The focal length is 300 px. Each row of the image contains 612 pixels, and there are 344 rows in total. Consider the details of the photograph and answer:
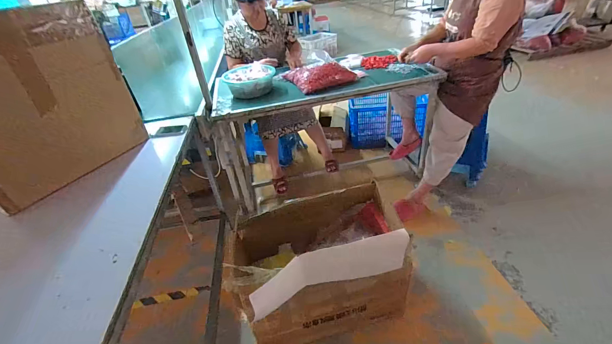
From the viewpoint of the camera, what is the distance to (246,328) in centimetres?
126.4

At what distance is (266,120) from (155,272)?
3.588 ft

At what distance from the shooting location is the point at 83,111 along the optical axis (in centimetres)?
114.4

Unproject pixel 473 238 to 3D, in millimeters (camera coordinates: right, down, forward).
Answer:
(875, 350, 1550)

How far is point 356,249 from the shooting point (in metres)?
0.976

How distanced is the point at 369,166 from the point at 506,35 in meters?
1.181

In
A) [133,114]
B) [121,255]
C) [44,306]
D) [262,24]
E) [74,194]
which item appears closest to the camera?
[44,306]

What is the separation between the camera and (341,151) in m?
2.623

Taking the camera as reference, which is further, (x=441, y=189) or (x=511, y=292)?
(x=441, y=189)

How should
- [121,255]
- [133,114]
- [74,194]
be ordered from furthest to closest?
[133,114], [74,194], [121,255]

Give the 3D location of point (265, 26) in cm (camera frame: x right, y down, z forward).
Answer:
(-27.0, -95.9, 195.6)

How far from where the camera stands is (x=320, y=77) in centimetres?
156.8

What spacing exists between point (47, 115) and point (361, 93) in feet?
4.341

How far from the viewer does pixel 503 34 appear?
1.423 metres

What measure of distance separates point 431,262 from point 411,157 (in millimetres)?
863

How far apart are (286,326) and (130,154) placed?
962 millimetres

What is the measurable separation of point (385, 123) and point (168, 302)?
75.97 inches

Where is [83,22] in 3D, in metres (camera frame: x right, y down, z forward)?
(-0.767, -0.515, 1.020)

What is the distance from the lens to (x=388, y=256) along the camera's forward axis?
99.9 centimetres

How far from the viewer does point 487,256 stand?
1458 mm

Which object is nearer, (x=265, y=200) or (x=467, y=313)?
(x=467, y=313)

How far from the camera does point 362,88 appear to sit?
154.9 cm

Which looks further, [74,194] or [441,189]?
[441,189]
